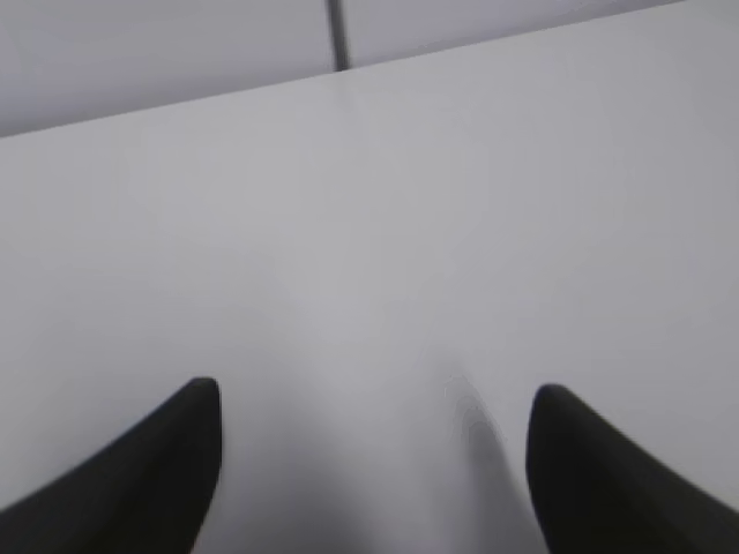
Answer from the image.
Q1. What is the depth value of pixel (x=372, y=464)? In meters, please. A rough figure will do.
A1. Depth: 0.15 m.

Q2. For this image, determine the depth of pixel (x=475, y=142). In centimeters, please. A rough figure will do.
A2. It's roughly 26 cm from the lens.

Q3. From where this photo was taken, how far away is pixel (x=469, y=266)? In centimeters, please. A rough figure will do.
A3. 20 cm from the camera.

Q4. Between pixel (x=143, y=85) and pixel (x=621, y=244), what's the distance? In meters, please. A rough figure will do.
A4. Close to 0.26 m.

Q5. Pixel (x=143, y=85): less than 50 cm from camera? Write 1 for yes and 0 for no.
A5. 1

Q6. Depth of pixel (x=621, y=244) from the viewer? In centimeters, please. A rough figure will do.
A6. About 21 cm.

